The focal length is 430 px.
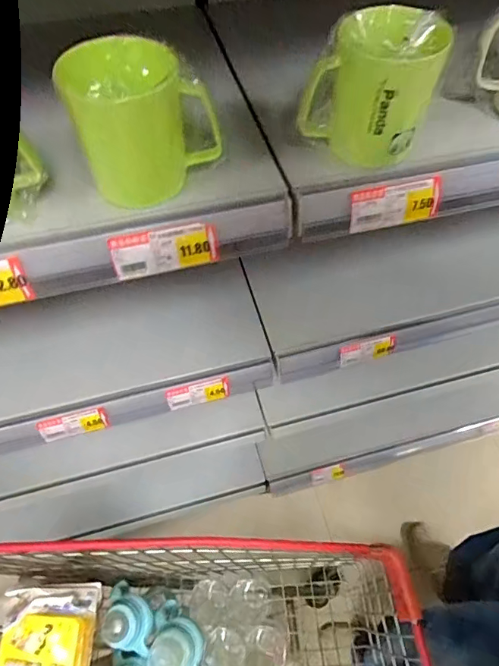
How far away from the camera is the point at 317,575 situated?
76.2 centimetres

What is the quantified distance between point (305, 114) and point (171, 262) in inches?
6.75

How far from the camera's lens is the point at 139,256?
1.201ft

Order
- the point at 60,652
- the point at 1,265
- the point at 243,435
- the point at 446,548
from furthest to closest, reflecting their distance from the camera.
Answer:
the point at 446,548 → the point at 243,435 → the point at 60,652 → the point at 1,265

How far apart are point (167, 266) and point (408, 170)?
0.774ft

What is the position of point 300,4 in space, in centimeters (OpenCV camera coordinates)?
(7.1, -45.3, 59.6)

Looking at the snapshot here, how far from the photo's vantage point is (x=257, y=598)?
29.35 inches

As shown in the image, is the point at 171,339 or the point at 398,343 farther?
the point at 171,339

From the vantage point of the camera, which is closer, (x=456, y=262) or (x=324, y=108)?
(x=324, y=108)

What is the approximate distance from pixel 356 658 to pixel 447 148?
767 millimetres

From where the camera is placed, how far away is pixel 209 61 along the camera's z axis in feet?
1.89

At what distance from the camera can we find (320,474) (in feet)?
3.77

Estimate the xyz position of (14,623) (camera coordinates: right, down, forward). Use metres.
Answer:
(-0.295, 0.365, 0.542)

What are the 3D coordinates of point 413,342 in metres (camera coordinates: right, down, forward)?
(0.255, 0.015, 0.672)

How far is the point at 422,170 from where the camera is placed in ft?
1.31

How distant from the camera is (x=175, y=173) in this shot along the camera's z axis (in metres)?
0.37

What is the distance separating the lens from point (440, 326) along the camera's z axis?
2.186ft

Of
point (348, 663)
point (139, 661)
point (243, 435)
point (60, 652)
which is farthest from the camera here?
point (243, 435)

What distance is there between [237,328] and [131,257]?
39.1 cm

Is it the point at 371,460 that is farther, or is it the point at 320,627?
the point at 371,460

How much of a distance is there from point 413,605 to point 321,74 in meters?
0.58

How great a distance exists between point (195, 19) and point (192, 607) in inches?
34.45

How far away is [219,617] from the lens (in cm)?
72.4
